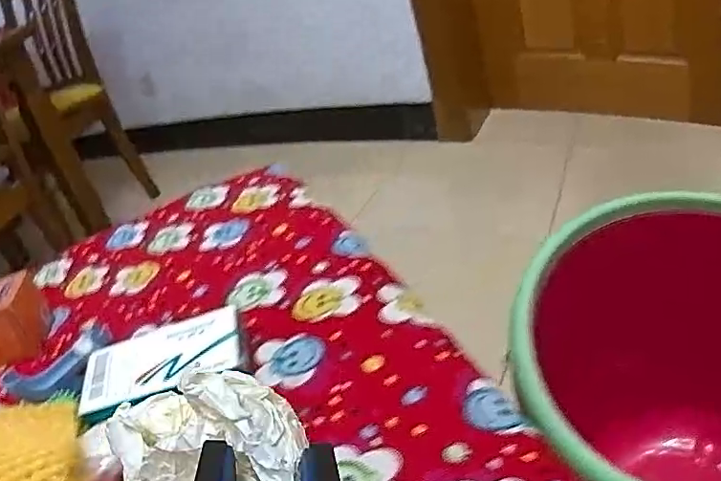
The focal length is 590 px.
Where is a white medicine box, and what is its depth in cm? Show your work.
Pixel: (156, 364)
Opposite edges: (80, 393), (239, 332)
Size in pixels = √((239 − 80)² + (393 − 332)²) = 170 px
True size ≈ 9.0 cm
Depth = focal length × true size ÷ size in pixels = 590 × 9.0 ÷ 170 = 31.2 cm
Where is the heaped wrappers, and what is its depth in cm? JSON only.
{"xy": [8, 464], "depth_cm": 22.6}
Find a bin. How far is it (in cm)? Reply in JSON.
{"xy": [705, 368], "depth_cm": 38.8}
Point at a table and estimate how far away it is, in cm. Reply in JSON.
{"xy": [382, 379], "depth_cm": 26.6}
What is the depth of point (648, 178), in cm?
123.0
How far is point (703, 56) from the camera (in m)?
1.218
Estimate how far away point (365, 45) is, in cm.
160.7
